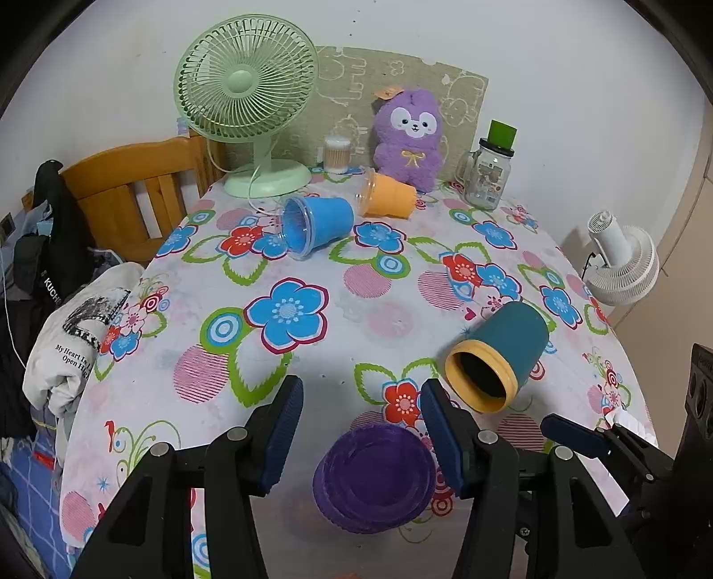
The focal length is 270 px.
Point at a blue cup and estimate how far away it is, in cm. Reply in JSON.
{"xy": [318, 225], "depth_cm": 29.3}
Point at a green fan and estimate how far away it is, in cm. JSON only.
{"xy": [249, 107], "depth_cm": 28.5}
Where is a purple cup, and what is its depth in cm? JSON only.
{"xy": [374, 478], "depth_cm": 10.6}
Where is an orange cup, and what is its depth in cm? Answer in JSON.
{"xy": [388, 196], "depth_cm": 37.3}
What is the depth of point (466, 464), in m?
0.069
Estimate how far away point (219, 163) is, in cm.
48.9
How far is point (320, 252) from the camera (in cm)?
33.7
